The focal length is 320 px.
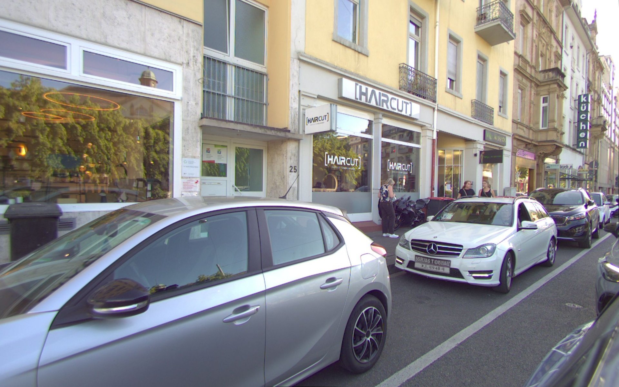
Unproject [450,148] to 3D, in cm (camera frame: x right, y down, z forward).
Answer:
(765, -208, 1687)

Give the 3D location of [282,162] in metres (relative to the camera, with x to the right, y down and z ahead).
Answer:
(-0.56, -0.65, 7.88)

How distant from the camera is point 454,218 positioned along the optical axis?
657 centimetres

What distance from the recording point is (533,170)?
21300 millimetres

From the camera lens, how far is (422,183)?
12.1 metres

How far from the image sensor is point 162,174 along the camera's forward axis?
7.12m

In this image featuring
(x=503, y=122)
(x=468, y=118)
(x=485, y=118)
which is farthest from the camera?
(x=503, y=122)

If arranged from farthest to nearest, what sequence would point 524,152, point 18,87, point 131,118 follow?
point 524,152
point 131,118
point 18,87

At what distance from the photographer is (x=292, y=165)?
7780mm

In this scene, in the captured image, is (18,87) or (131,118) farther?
(131,118)

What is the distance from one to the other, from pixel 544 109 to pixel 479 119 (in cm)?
1032

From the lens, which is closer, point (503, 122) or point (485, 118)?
point (485, 118)

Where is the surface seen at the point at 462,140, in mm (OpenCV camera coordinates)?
(7533, -2275, 15316)

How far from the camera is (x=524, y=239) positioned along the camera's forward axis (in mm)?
5279

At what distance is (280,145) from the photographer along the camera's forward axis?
7.93 m

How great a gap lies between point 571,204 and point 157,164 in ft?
37.0

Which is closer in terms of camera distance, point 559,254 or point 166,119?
point 166,119

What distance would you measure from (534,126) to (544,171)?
165 inches

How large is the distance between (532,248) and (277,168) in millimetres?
5459

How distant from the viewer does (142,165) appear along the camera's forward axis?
330 inches

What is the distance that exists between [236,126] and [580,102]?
123 ft

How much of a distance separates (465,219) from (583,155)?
120 ft

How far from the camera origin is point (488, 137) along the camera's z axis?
15679mm
